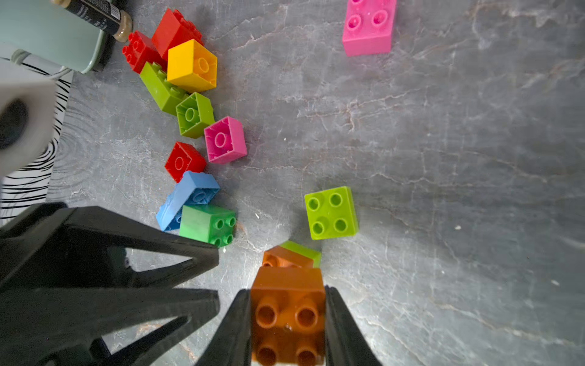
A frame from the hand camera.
Prompt: Find the depth of the blue brick at (198, 187).
Response: 7.5in

Prompt: Find the depth of the lime square brick at (332, 216).
Response: 5.7in

Prompt: Find the depth of the yellow brick at (192, 74).
Response: 7.9in

